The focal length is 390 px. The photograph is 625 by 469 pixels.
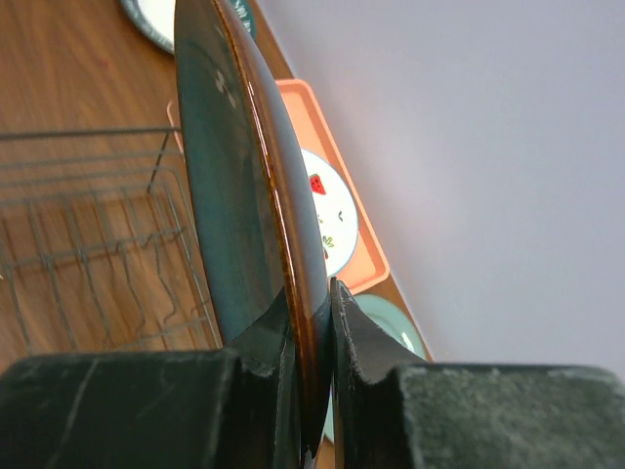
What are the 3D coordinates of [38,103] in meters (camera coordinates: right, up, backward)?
(-0.316, 0.154, -0.426)

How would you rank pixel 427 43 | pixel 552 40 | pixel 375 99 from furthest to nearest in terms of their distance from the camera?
1. pixel 375 99
2. pixel 427 43
3. pixel 552 40

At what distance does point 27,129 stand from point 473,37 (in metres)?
0.505

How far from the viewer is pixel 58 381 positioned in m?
0.033

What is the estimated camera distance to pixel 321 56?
602mm

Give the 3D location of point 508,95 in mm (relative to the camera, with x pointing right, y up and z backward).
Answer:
(212, 164, -428)

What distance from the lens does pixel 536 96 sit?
1.340ft

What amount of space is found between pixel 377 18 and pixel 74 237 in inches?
18.26

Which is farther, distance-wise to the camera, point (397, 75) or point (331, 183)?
point (331, 183)

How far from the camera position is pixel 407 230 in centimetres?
59.2

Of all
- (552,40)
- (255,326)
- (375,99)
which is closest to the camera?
(255,326)

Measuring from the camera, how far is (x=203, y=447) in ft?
0.108

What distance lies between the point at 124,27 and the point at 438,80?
421 millimetres

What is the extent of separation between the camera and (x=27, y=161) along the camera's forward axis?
40.5 centimetres

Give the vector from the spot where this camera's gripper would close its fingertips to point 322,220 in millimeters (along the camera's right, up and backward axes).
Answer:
(5, 48, -413)

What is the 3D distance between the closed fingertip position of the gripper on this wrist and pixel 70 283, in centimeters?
35.5

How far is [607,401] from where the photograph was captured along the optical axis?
3.2 cm

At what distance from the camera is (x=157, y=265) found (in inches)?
17.52

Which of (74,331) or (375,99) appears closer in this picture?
(74,331)

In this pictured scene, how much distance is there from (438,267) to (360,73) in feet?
1.009

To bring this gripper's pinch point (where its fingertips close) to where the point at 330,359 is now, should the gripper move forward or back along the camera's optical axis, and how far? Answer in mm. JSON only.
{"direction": "back", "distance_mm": 50}

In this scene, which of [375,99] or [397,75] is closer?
[397,75]

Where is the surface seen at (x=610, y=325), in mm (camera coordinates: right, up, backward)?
(327, -96, -427)

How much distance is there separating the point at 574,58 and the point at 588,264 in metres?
0.218

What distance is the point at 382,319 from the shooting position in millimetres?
586

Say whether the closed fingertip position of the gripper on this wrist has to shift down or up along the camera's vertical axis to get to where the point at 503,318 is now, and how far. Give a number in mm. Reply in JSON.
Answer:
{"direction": "down", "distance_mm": 88}

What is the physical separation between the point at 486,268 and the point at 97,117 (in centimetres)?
52.9
